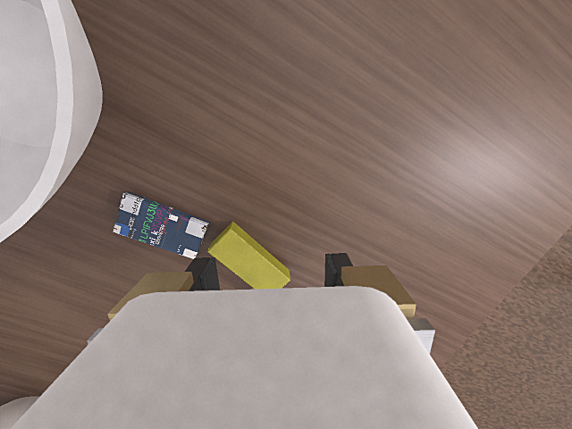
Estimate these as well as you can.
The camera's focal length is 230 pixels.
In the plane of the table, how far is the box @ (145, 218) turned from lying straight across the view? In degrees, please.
25

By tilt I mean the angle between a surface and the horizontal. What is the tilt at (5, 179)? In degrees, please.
62

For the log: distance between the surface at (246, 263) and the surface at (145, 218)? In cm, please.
8.1

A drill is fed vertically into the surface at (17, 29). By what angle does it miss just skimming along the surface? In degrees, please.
90

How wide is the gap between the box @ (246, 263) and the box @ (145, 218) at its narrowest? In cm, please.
0.7

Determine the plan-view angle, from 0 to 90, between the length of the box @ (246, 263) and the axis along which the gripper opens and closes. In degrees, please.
48

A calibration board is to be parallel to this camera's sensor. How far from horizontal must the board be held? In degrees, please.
19

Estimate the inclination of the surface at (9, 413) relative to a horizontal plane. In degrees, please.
72

